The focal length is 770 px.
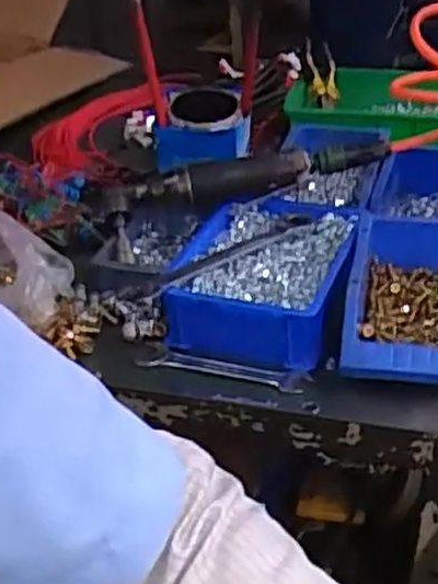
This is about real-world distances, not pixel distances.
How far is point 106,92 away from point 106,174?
0.714ft

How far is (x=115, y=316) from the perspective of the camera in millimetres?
738

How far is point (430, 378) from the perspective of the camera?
59.8 cm

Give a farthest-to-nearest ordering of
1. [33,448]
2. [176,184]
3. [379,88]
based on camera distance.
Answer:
[379,88] → [176,184] → [33,448]

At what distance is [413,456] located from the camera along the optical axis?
58.5 centimetres

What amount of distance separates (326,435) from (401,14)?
88.0 cm

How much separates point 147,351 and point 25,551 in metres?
0.429

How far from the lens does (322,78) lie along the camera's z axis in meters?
1.030

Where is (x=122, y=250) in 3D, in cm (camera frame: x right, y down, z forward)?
(-9.0, -3.7, 75.0)

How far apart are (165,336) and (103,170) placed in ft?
1.075

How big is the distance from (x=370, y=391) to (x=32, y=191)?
469 millimetres

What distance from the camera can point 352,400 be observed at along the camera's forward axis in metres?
0.627

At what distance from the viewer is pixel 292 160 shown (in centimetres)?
75.9

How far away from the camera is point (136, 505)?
0.290 meters

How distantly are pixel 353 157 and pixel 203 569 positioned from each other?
555mm

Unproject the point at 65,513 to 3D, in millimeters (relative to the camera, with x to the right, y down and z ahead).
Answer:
(-56, 80, 276)

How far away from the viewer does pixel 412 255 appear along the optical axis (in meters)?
0.722

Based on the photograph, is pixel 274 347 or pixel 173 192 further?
pixel 173 192

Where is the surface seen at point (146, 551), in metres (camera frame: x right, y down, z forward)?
(-0.029, 0.103, 0.298)

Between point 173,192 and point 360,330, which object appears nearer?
point 360,330

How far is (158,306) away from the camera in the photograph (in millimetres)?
713

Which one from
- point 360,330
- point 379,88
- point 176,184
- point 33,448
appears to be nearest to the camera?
point 33,448

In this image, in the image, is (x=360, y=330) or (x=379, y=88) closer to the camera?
(x=360, y=330)
